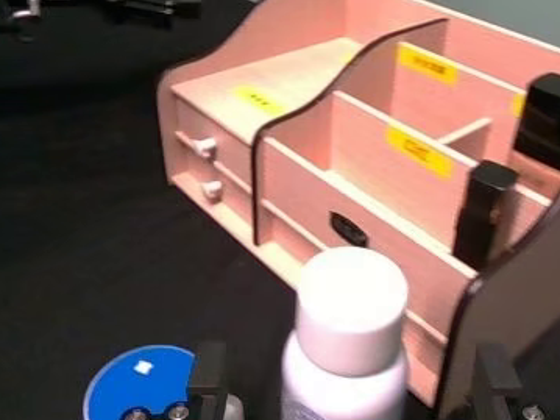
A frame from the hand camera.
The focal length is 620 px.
Q: From this vantage point, how far off is the facial cleanser at column 342, row 373? Reply in plain English.
A: About 19.7 cm.
Q: Estimate how far the watermelon frost at column 139, row 384 lies from the facial cleanser at column 342, row 373 in the physical scene. Reply in plain English.
A: Looks like 11.5 cm.
Q: Give an estimate of the distance between point column 169, row 161 and point column 343, row 411. Reply in plain English.
A: My estimate is 31.3 cm.
Q: I want to know how far the watermelon frost at column 139, row 384 is from the camera. Reply in plain English.
A: 27.5 cm from the camera.
Q: So how far away from us is point column 161, row 8 in this picture? Reply in plain English.
A: It's 48.5 cm away.
Q: What's the distance between point column 272, row 49 and point column 2, row 366? Reply in plain English.
A: 29.0 cm or so.
